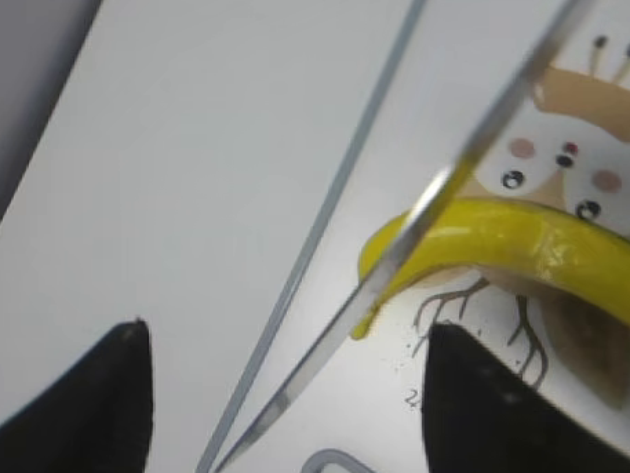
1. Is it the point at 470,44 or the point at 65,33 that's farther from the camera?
The point at 65,33.
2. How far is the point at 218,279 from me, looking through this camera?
Approx. 42.3cm.
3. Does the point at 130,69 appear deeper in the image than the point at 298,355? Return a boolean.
True
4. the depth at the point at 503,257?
Approx. 33.6cm.
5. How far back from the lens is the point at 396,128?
Approx. 39.0cm.
